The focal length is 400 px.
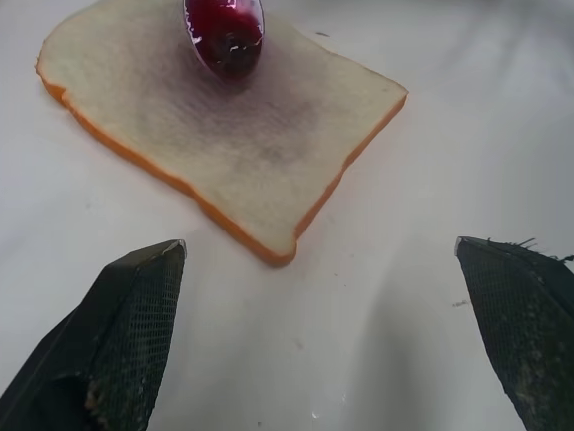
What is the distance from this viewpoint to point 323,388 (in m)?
0.115

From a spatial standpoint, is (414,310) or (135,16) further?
(135,16)

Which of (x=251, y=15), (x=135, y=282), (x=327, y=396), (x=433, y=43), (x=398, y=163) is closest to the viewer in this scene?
(x=135, y=282)

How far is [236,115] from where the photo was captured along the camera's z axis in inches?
6.09

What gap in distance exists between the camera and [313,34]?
0.208 metres

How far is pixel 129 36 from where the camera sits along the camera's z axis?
0.168m

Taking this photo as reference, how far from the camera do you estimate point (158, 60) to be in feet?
0.536

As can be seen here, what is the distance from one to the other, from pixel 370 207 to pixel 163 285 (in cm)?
9.2

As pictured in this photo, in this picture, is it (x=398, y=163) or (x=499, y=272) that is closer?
(x=499, y=272)

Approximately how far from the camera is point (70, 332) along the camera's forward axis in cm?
6.1

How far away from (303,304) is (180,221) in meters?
0.050

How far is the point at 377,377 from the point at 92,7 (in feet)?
0.628

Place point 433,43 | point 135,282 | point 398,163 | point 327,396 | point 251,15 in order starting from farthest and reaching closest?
point 433,43 → point 398,163 → point 251,15 → point 327,396 → point 135,282

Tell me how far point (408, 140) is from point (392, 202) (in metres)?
0.038

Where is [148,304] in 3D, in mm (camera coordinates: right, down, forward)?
(-27, 17, 76)

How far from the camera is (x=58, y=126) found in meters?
0.149

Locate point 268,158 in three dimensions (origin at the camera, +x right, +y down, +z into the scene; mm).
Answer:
(-7, -21, 146)

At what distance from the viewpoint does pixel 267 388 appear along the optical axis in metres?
0.112

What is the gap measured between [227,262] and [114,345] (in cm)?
6.8

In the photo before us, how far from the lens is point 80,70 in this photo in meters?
0.154

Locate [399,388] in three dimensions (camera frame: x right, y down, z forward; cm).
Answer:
(3.4, 5.2, 11.8)

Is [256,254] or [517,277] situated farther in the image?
[256,254]

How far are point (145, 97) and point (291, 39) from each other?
0.256 feet
